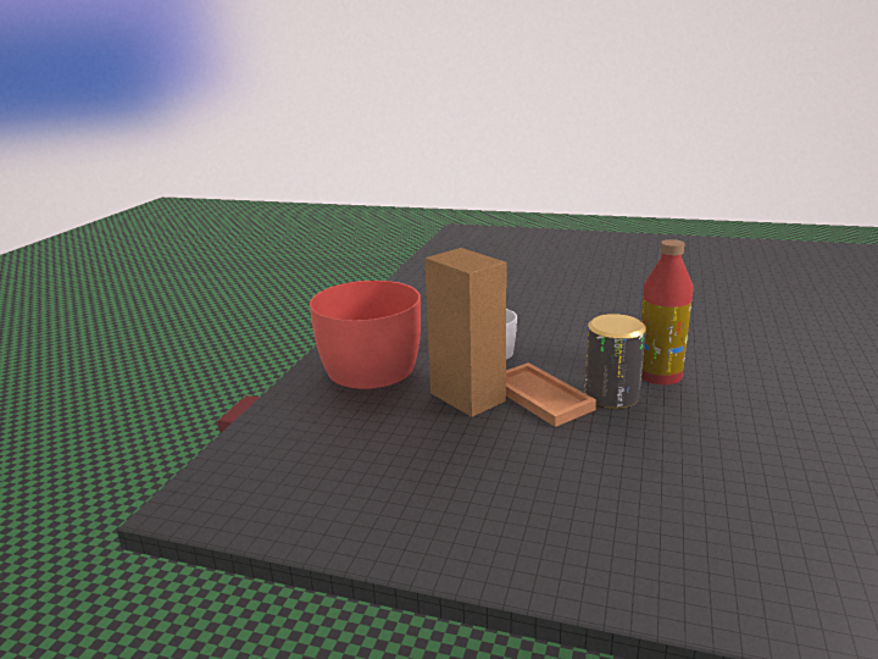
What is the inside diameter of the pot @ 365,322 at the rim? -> 157 millimeters.
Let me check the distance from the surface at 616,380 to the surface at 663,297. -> 134 millimeters.
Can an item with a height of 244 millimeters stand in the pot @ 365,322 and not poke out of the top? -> No.
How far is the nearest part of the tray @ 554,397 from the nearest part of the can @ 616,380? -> 6 millimeters.
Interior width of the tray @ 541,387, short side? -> 57 millimeters.
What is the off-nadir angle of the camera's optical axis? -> 66 deg.
